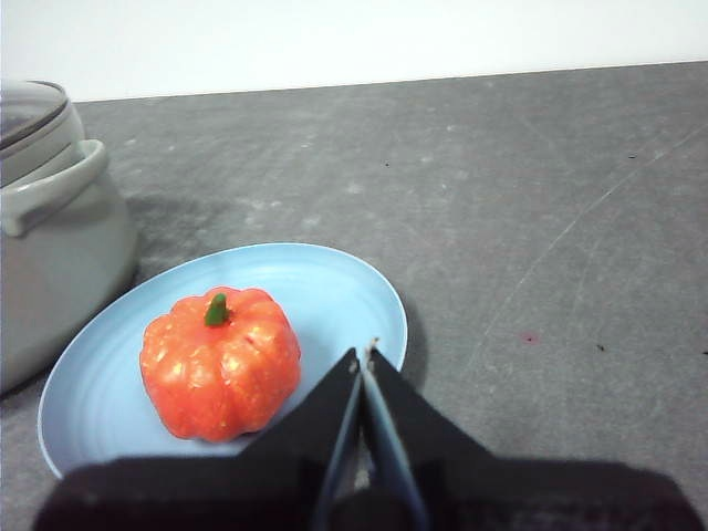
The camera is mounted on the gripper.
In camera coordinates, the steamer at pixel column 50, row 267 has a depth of 28.3 centimeters.
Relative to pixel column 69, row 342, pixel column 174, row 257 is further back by 10.7 centimeters.
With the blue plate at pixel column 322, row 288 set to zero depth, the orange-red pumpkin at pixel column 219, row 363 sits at -11.3 centimeters.
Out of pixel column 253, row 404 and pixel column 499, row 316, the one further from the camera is pixel column 499, row 316.
